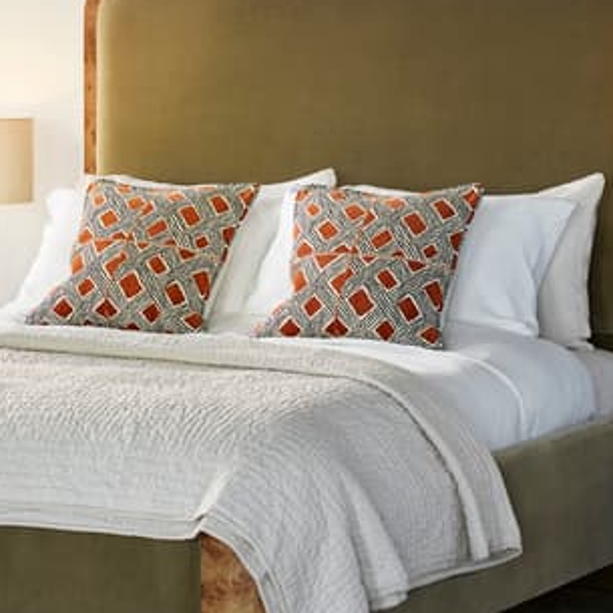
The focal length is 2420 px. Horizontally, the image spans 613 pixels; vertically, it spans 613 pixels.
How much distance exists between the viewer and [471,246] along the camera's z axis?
18.9ft

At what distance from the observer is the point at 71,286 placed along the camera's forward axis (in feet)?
18.7

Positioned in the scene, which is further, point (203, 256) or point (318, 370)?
point (203, 256)

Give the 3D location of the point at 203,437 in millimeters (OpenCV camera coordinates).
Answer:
(-179, 228, 4226)

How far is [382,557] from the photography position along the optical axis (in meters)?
4.29

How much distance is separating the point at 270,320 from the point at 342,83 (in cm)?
92

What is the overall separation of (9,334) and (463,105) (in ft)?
4.74

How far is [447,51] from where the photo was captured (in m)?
6.08

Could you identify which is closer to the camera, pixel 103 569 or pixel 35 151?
pixel 103 569

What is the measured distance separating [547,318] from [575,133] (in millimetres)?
485

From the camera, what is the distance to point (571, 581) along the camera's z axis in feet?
18.2

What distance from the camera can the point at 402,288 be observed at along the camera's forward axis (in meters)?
5.46

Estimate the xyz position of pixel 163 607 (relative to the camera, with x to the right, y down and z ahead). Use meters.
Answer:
(-0.25, 0.52, 4.22)

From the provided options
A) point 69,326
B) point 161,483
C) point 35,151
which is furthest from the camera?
point 35,151

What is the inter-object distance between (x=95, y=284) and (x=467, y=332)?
879 millimetres

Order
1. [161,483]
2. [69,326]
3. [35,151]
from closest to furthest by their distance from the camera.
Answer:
[161,483]
[69,326]
[35,151]

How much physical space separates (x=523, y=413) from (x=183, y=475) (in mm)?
1227

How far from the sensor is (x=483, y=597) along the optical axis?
15.9 ft

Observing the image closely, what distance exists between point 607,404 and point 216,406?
1598 mm

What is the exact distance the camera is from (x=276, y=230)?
19.6 feet

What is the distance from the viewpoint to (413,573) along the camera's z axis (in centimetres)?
444

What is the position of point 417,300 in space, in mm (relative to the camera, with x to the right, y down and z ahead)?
(247, -14, 5452)

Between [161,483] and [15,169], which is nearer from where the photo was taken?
[161,483]
